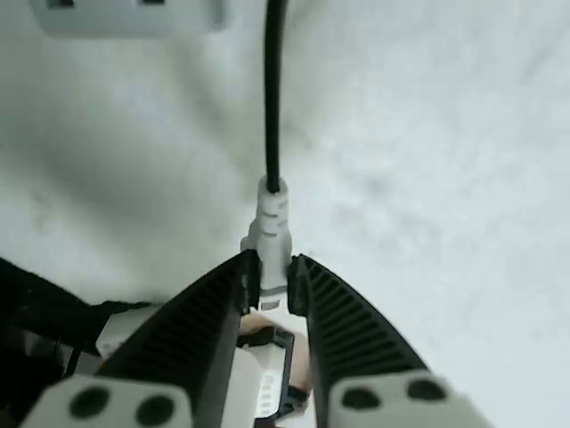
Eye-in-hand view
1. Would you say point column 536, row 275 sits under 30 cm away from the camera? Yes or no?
yes
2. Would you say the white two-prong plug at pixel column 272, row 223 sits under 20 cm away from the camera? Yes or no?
yes
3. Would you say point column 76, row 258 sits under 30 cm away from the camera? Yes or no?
yes
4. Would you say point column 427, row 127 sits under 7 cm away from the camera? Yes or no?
no
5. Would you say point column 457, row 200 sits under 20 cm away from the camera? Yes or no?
yes
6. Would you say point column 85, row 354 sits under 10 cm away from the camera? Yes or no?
no
